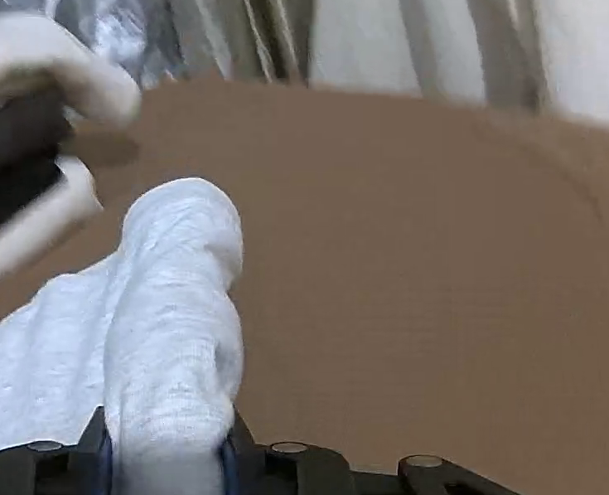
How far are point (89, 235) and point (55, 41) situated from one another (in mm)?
167

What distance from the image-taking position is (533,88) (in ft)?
2.175

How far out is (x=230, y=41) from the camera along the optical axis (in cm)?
120.3

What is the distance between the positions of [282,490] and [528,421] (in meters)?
0.227

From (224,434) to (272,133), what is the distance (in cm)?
54.6

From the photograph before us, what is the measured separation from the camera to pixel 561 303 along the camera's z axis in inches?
13.93

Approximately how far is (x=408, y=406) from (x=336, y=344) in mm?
64

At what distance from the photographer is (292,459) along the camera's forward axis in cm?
9.6

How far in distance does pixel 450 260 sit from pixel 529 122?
0.251 m

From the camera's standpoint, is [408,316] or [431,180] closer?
[408,316]

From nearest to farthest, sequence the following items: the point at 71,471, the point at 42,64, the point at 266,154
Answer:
the point at 71,471 < the point at 42,64 < the point at 266,154

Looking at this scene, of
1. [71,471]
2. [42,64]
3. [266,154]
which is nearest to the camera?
[71,471]

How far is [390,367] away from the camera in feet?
1.080

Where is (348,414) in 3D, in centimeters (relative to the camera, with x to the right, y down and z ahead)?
(2.4, 8.2, 30.3)

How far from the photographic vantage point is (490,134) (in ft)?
1.860

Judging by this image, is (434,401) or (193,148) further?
(193,148)

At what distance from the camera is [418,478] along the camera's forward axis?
92mm

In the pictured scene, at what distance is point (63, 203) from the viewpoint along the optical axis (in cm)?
49.0

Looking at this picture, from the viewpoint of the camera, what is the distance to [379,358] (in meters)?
0.335

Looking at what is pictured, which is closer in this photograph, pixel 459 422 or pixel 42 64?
pixel 459 422

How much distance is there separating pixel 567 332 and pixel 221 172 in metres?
0.349

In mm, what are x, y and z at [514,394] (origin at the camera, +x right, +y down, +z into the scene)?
(110, 71, 300)

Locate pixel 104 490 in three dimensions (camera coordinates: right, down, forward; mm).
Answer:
(-31, 40, 92)
